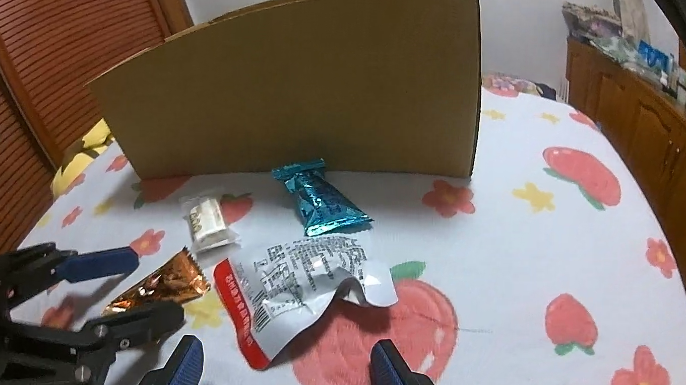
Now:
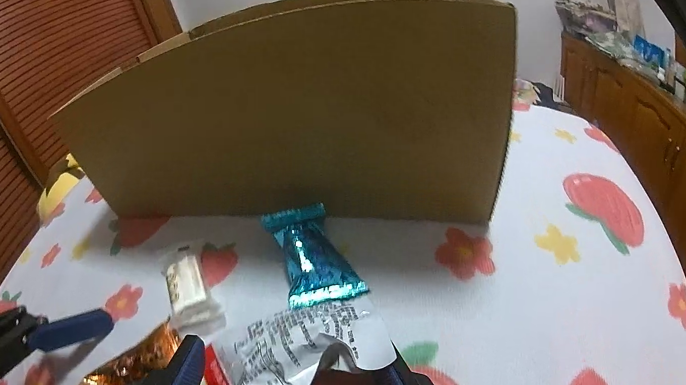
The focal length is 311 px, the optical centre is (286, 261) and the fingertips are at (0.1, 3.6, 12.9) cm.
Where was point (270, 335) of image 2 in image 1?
[292, 260]
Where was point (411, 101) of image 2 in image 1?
[398, 74]
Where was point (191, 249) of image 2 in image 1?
[212, 195]
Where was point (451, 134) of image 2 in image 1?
[431, 98]
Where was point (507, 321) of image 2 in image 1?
[487, 250]
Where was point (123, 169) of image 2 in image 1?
[150, 133]
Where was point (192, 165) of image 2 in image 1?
[216, 125]
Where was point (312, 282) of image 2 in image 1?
[323, 216]
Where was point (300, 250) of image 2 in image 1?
[310, 190]
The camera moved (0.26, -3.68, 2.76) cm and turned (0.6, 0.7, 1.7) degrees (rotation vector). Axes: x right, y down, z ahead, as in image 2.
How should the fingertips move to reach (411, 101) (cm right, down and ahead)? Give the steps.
Match in image 1: (398, 74)
Lens distortion: too large to triangulate
Depth ≈ 11.4 cm
Right of the camera ≈ 5.4 cm
Down from the camera ≈ -6.9 cm
Offset = (right, down, depth) - fingertips = (5.4, -6.9, 11.4) - (0.1, 3.6, 12.9) = (5.3, -10.5, -1.5) cm
Would closing now pinch that exact spot? no
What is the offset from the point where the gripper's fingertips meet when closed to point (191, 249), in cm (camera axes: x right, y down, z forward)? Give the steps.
Match in image 1: (212, 195)
Lens distortion: small
Without the rotation = (212, 195) rotated by (-0.6, -0.7, -1.7) degrees = (206, 200)
Parallax in y = 200 - 249 = -49 px
Pixels from centre = 200 - 261 = -61 px
Depth = (focal length * move down - pixels from centre * move ahead) / parallax = (311 * (-3.68) - (-61) * 2.76) / (-49) = (-1144.48 - (-168.36)) / (-49) = -976.12 / (-49) = 19.9 cm
Right of the camera ≈ -6.2 cm
Down from the camera ≈ -0.7 cm
Offset = (right, down, depth) - fingertips = (-6.2, -0.7, 19.9) - (0.1, 3.6, 12.9) = (-6.3, -4.3, 7.0) cm
Would closing now pinch that exact spot? no
